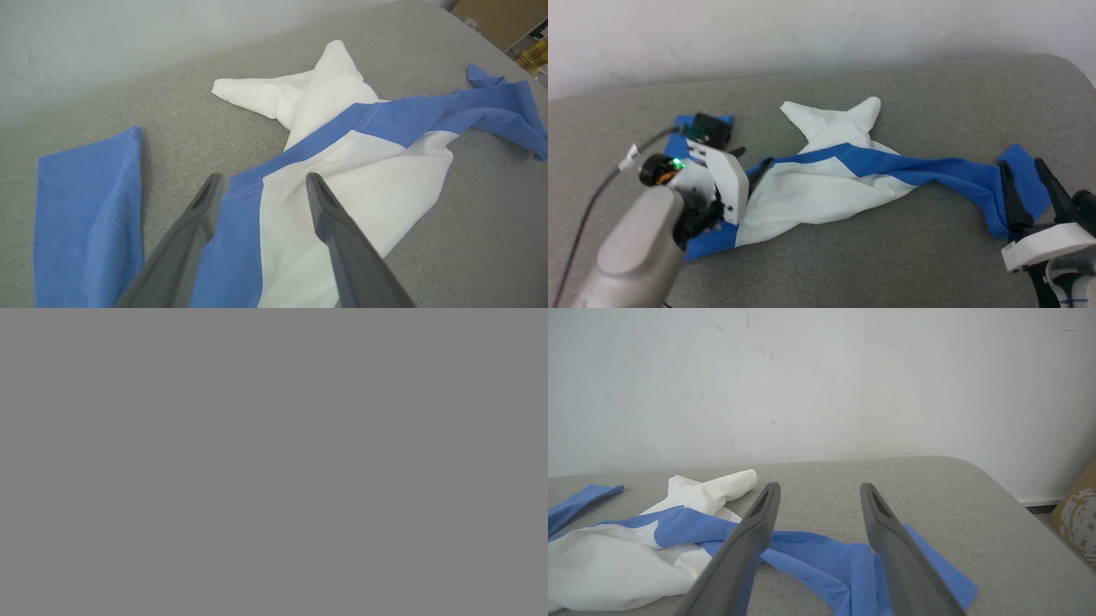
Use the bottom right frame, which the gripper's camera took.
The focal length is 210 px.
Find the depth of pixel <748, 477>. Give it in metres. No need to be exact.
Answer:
Its depth is about 0.35 metres.
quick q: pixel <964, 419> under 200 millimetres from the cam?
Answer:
no
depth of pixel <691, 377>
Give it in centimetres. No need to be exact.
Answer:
The depth is 48 centimetres.
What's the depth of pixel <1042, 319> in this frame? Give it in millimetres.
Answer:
Close to 408 millimetres.
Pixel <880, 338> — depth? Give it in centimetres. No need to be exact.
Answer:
44 centimetres, roughly.
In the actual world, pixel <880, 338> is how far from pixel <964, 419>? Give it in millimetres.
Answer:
Just about 303 millimetres.
